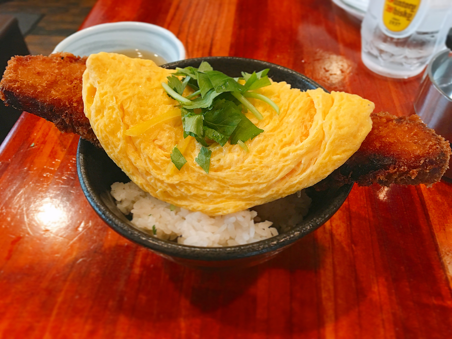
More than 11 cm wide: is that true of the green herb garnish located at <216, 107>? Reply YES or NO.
NO
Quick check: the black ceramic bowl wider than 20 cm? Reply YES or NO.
NO
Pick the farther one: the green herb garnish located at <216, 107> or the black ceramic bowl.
green herb garnish
